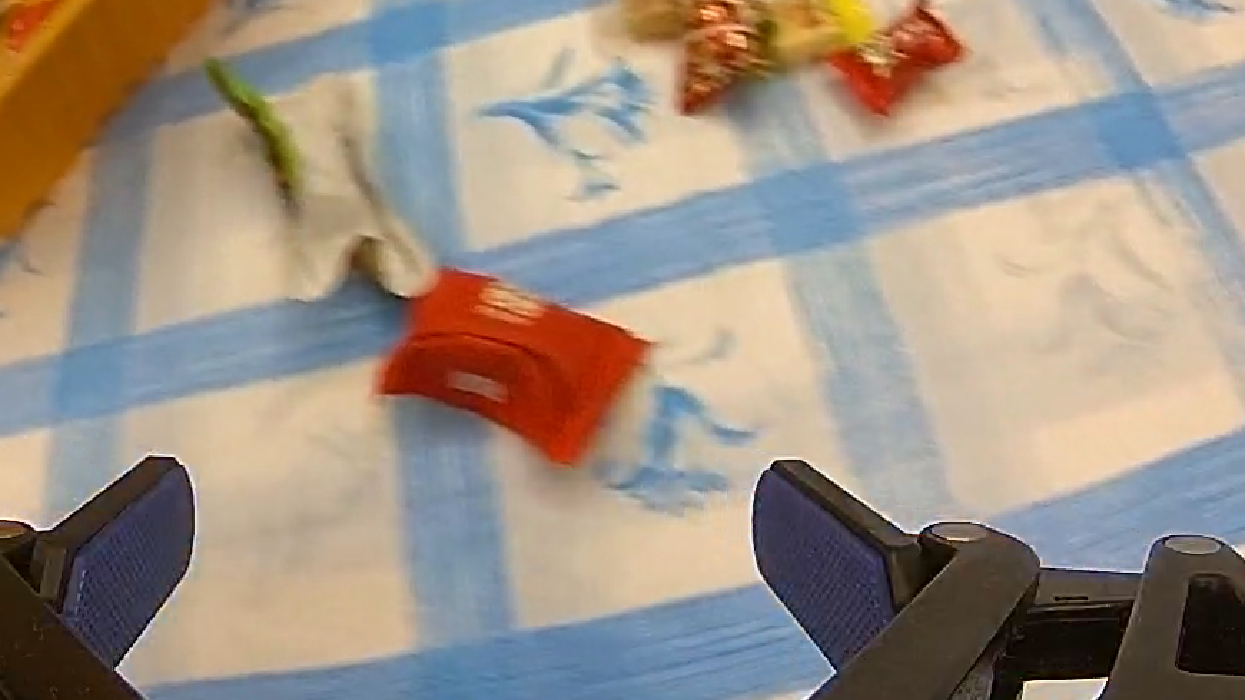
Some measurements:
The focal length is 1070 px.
Given that the red packet won't move, must the long green wrapper go left or right to reach it? -> right
Hey, in this wrist-cam shot, is the long green wrapper down or up from the red packet? -> up
Based on the image, is the red packet more than 2.1 cm across? True or false? -> true
